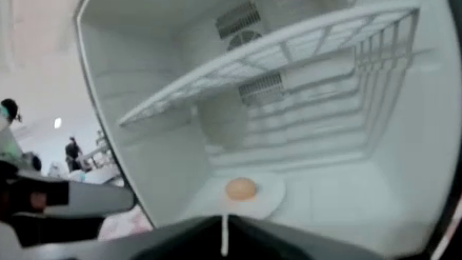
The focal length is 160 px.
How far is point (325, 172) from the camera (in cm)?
26.2
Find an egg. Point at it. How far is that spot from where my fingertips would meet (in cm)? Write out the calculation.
Where the fingertips would meet: pixel (214, 214), depth ≈ 10.7 cm
Egg: pixel (241, 186), depth ≈ 26.9 cm
Ahead = object depth - fingertip depth = 26.9 - 10.7 = 16.2 cm
Right of the fingertips ≈ 3.8 cm
Down from the fingertips ≈ 2.9 cm
Straight-line distance = √(ahead² + right² + down²) = √(16.2² + 3.8² + 2.9²) = 16.9 cm
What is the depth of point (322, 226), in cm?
16.7
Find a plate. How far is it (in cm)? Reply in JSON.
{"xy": [265, 198], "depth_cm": 26.0}
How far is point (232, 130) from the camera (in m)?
0.352
